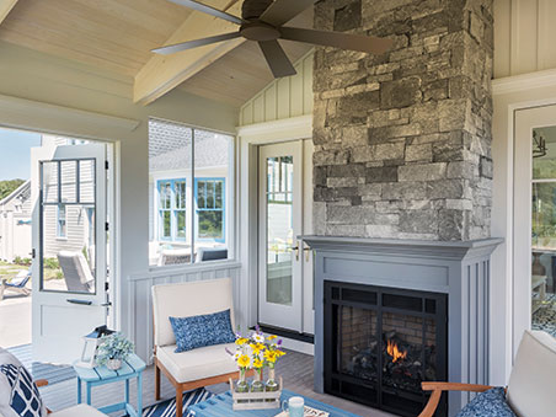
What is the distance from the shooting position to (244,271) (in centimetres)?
524

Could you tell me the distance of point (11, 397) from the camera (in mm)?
2184

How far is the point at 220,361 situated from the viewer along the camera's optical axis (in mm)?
3377

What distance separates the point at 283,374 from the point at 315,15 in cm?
315

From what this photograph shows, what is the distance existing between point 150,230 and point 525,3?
3917mm

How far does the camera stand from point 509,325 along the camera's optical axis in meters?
3.36

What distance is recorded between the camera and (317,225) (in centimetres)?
375

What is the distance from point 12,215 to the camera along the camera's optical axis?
7.22 metres

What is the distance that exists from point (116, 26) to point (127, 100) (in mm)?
781

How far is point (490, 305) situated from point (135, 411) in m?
2.69

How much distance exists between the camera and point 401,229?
10.5 ft

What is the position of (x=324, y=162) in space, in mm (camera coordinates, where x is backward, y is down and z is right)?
(-3713, -377, 388)

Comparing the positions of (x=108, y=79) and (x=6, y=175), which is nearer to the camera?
(x=108, y=79)

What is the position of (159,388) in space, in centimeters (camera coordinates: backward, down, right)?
(-367, 137, -89)

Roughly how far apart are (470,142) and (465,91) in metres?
0.35

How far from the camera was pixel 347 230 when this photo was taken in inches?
139

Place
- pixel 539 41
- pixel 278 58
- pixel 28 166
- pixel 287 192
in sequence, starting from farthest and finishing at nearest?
pixel 28 166 → pixel 287 192 → pixel 539 41 → pixel 278 58

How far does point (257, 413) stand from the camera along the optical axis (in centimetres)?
247

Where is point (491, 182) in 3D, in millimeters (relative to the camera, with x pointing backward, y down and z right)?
(-3382, -201, 1671)

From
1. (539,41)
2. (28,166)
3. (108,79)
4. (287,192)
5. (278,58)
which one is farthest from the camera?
(28,166)

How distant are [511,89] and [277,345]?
2.55 m

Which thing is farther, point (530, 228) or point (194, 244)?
point (194, 244)

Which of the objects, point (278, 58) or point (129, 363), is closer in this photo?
point (278, 58)
